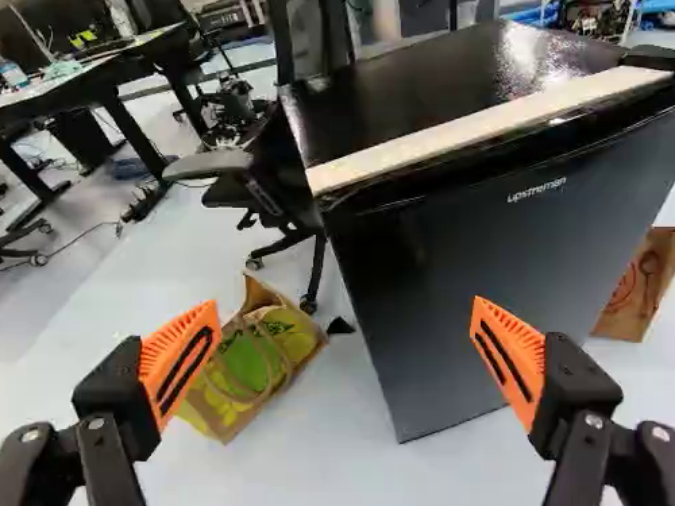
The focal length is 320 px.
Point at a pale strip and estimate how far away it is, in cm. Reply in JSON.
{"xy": [420, 146], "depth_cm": 34.1}
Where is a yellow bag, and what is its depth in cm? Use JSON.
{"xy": [270, 338], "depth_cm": 93.5}
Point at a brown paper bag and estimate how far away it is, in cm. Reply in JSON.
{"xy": [628, 315], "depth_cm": 85.3}
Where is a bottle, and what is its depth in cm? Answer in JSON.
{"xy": [12, 74], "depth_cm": 148.4}
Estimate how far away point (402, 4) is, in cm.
269.3
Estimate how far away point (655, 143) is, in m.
0.352
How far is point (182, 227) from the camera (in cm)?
181.6
